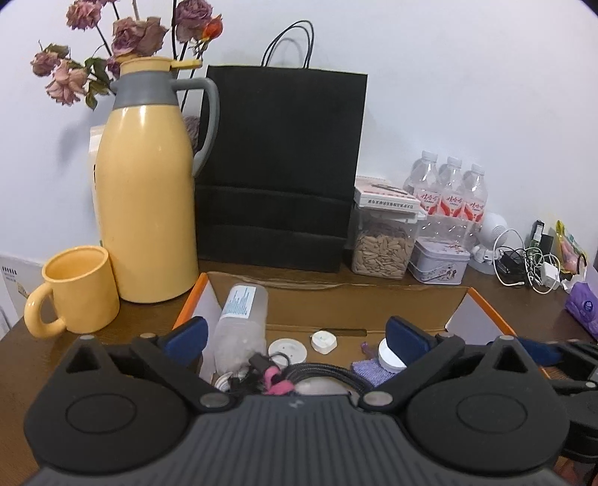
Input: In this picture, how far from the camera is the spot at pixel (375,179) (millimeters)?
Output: 507 millimeters.
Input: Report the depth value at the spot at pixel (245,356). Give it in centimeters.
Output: 22.2 centimeters.
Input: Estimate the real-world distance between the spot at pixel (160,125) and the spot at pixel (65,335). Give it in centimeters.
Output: 28.1 centimeters.
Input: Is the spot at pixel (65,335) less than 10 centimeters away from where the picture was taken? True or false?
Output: False.
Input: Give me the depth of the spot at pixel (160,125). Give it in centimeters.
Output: 27.4 centimeters.
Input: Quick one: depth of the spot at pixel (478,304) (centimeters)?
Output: 28.7 centimeters.
